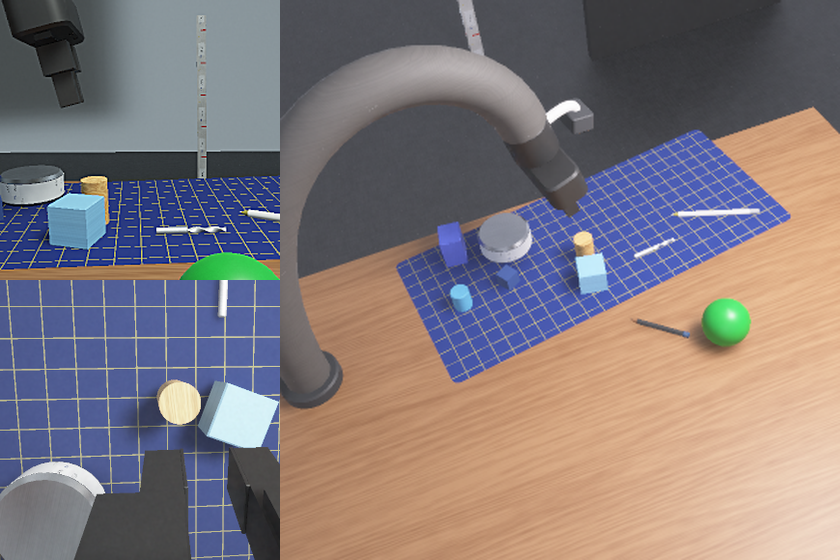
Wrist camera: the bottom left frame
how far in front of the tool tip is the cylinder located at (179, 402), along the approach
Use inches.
About 3.3 in.
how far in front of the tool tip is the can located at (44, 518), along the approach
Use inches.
About 2.9 in.
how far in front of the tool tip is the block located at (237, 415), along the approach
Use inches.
About 3.6 in.
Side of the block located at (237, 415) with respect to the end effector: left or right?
Right, that's it.
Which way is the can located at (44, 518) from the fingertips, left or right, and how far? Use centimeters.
About 10.7 cm left, I think.
